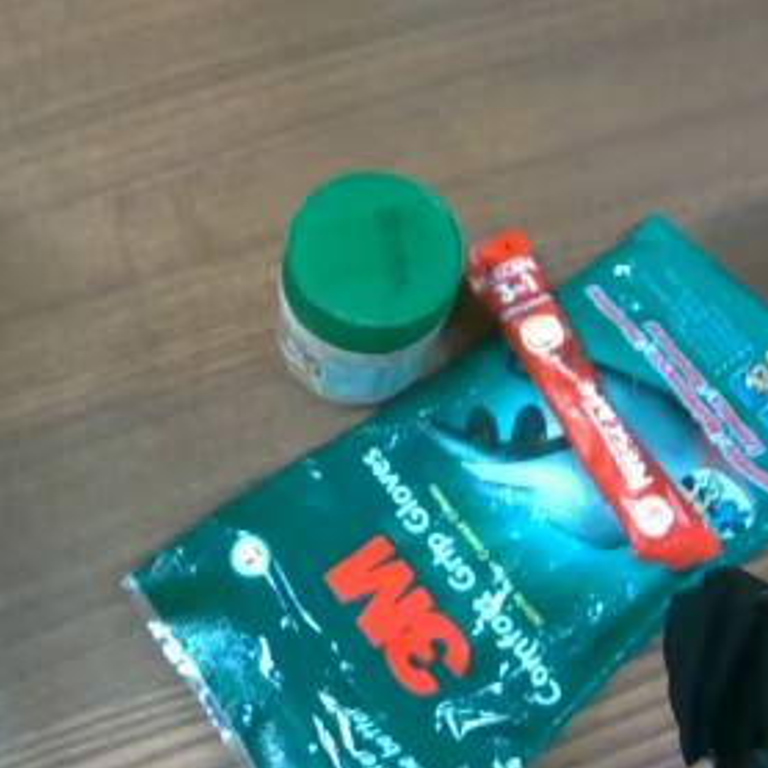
Check whether the width of the green lid at (377, 250) is under 79 mm. Answer: Yes.
What's the range from the camera to the green lid at (377, 250)? Answer: 326 mm.
Compute the depth of the green pouch at (407, 686) in camera coordinates. Answer: 320 mm.
